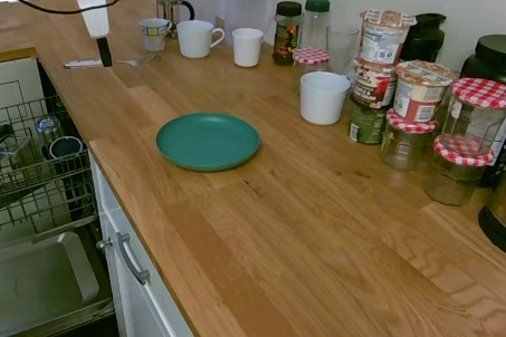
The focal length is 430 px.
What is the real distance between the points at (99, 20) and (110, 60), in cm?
15.1
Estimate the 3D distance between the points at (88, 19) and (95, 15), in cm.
1.5
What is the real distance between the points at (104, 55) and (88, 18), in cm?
14.2
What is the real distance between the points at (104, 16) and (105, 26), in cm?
1.8
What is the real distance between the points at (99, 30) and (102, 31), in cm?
0.5
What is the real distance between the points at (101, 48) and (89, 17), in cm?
12.7
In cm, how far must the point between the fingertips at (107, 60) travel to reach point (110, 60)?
1.2
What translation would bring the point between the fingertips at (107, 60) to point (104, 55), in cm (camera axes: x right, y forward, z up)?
-0.2, -2.3, 0.7
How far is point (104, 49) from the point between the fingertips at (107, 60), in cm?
3.7
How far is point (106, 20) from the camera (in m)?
0.798
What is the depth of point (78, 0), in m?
0.777
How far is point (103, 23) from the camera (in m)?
0.799
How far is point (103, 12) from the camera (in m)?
0.789
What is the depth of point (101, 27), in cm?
80.1
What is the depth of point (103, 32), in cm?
80.8
